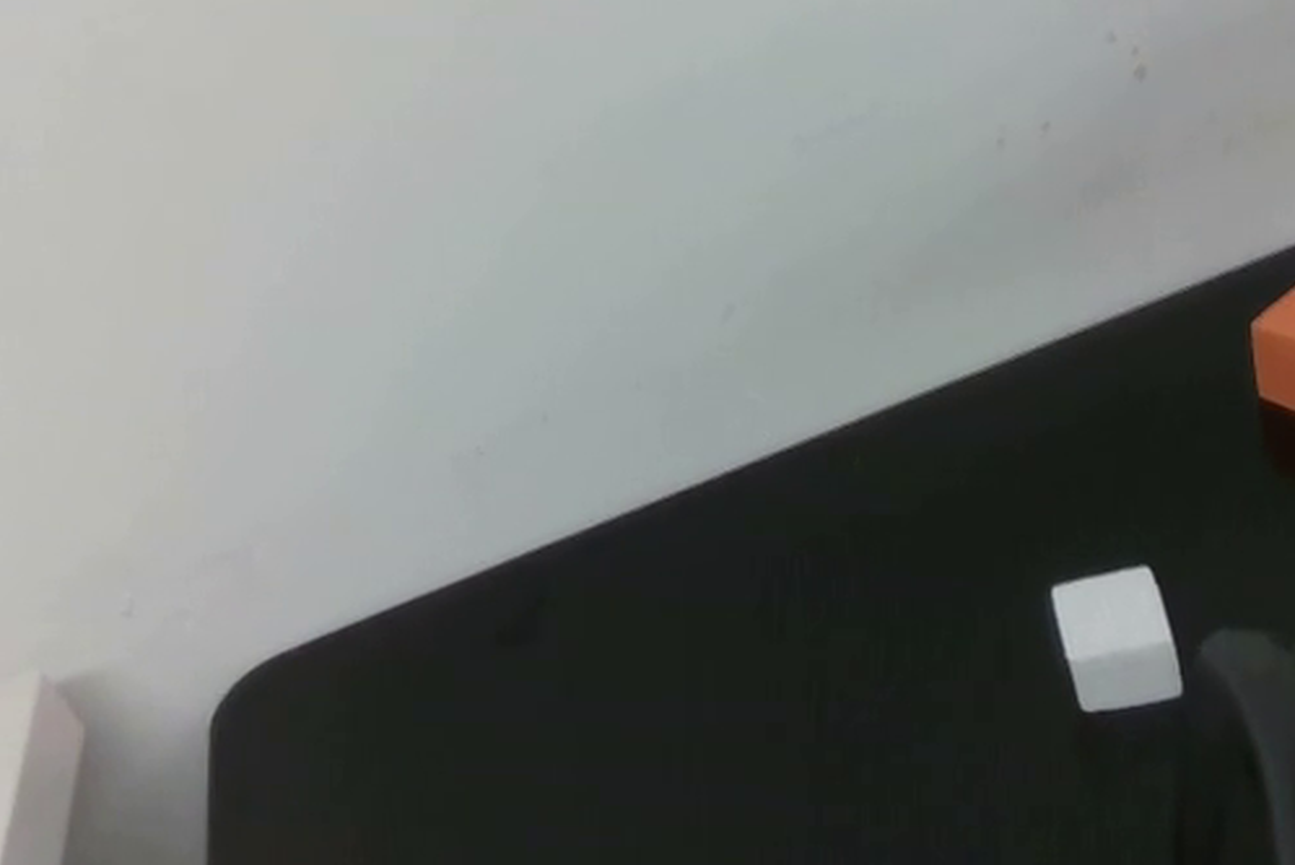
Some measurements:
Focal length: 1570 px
Width of the white cube at (1109, 614) greater than 2 cm?
=> Yep
depth from camera for the white cube at (1109, 614)
=> About 51.1 cm
